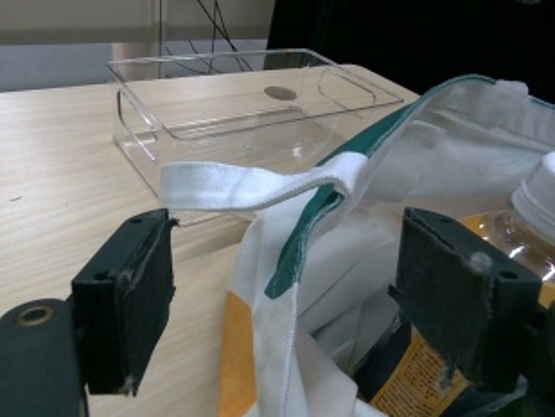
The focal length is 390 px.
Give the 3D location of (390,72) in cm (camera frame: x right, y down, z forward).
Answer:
(35.2, -42.5, 123.9)

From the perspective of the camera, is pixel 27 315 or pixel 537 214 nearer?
pixel 27 315

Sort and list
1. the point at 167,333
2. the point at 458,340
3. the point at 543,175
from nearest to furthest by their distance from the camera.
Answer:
the point at 458,340 < the point at 543,175 < the point at 167,333

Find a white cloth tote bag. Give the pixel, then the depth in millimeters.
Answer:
[449,144], 278 millimeters

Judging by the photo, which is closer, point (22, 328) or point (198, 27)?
point (22, 328)

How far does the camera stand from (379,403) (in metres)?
0.18

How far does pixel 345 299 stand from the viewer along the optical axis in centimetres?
26.3

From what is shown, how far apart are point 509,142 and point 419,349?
19.4 centimetres

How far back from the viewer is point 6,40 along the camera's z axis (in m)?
1.30

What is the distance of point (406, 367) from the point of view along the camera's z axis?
0.538ft

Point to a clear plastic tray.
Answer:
[234,90]

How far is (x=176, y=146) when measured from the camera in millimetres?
277

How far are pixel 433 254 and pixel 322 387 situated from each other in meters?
0.12

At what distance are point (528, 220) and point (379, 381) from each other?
100 millimetres

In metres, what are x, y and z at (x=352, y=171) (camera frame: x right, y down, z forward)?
(0.027, -0.013, 0.143)

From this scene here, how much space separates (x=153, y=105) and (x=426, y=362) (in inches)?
16.33

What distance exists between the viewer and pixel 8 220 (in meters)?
0.28

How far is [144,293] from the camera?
0.246 feet

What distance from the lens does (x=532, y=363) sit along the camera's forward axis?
6.7cm

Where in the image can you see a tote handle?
(252, 184)
